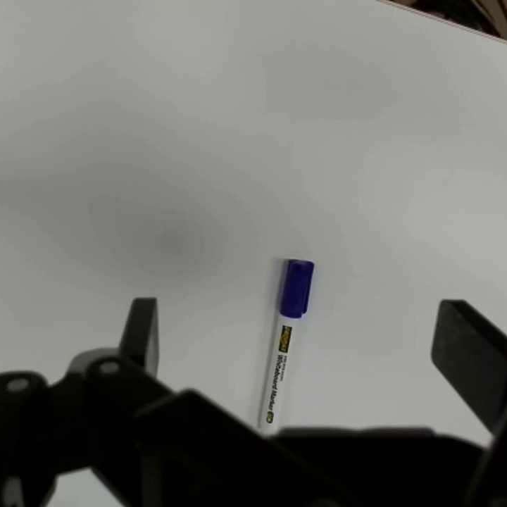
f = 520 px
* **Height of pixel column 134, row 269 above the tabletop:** 0 mm.
